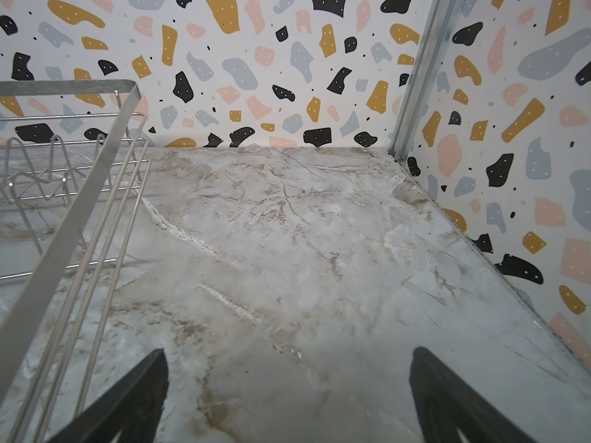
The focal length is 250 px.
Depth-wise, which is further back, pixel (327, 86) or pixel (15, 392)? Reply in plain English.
Pixel (327, 86) is more distant.
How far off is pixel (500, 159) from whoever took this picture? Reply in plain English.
It's about 331mm away.
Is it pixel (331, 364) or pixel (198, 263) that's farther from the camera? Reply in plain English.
Probably pixel (198, 263).
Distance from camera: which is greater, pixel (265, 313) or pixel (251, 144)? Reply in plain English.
Pixel (251, 144) is the more distant one.
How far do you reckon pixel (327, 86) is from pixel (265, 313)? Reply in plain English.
About 391mm, straight-line.
